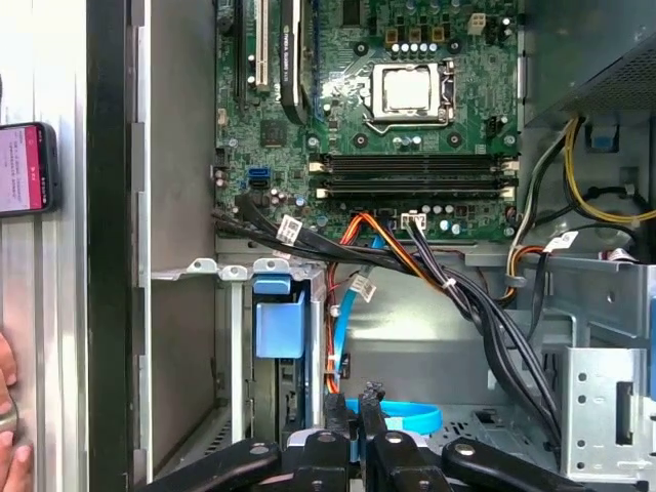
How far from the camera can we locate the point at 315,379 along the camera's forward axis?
204mm

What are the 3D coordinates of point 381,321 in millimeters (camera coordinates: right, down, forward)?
(46, 60, 347)

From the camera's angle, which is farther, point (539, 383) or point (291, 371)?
point (539, 383)

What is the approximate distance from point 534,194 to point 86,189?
0.998 feet

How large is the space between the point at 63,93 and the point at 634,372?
18.19 inches

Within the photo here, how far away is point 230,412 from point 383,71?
293mm

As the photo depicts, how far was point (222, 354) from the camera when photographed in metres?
0.351

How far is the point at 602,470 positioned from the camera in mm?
179

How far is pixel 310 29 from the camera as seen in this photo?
0.286 m

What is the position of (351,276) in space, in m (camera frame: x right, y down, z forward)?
(0.016, 0.018, 0.289)

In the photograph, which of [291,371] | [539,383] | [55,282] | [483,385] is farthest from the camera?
[55,282]

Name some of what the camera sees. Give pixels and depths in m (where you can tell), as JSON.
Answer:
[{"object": "disk", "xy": [279, 326], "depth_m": 0.194}, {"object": "blue flat cable", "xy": [405, 416]}, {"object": "phone", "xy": [23, 167], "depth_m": 0.351}]

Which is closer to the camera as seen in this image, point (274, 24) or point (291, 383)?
point (291, 383)

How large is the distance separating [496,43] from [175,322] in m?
0.322

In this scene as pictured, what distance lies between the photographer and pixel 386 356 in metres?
0.347

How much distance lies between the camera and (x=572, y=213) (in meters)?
0.325

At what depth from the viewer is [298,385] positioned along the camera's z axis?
0.201 meters

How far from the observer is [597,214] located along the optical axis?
0.926 ft
